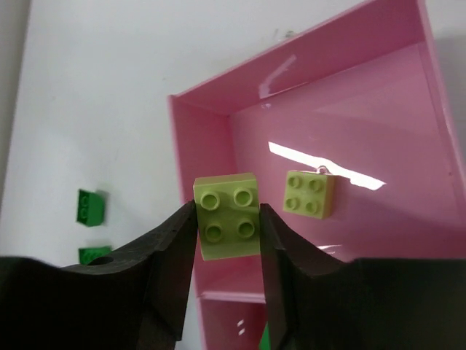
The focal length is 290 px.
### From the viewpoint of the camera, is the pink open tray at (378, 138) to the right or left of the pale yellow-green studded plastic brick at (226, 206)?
right

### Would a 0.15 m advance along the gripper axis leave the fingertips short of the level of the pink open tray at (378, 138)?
nope

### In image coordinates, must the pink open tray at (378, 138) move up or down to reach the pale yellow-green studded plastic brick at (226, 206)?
down

